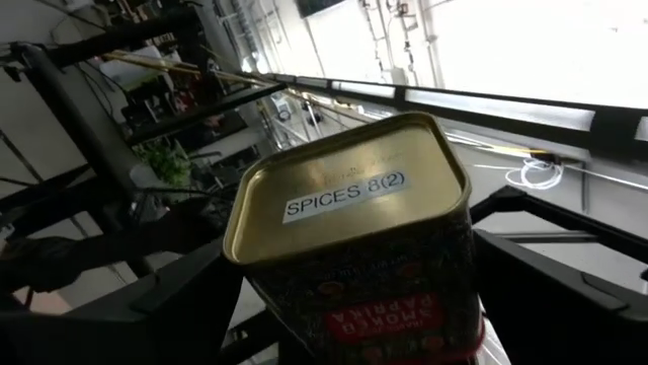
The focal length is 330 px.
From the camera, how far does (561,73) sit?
199.5 centimetres

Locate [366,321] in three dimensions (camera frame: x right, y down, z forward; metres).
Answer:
(0.012, 0.042, 0.101)

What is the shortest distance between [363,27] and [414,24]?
556 mm

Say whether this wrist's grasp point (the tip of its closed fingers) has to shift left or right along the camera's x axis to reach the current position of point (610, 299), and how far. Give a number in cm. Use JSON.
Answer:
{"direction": "right", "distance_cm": 4.4}

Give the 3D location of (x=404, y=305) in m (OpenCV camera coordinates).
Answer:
(0.023, 0.036, 0.097)

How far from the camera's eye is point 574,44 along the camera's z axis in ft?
6.125

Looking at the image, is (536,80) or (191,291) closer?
(191,291)

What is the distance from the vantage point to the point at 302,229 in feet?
0.298

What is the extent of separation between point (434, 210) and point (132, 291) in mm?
70

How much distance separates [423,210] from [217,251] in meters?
0.055

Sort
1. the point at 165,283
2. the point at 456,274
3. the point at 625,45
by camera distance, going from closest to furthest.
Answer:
the point at 165,283 → the point at 456,274 → the point at 625,45

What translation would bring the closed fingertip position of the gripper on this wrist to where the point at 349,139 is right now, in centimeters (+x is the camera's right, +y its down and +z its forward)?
(-0.2, -3.5, 0.1)

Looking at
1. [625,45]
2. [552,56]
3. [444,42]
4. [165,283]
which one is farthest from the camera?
[444,42]

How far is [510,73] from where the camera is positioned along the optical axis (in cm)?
230.8

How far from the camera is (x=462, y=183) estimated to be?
8.4 centimetres

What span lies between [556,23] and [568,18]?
70 millimetres

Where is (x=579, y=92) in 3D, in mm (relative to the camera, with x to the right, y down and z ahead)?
(1515, -556, 1944)

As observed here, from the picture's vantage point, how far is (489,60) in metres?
2.411

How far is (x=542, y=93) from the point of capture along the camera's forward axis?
85.13 inches

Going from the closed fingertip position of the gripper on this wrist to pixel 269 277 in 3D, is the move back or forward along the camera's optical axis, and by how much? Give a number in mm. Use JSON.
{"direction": "back", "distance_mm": 22}

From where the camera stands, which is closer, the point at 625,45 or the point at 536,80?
the point at 625,45

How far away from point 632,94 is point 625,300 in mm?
2323

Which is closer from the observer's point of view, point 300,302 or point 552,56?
point 300,302

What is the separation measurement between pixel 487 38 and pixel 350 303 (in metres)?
2.768

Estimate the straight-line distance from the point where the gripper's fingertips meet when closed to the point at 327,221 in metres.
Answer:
0.024

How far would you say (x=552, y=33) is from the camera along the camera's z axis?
6.408 feet

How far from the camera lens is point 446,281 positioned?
0.092 meters
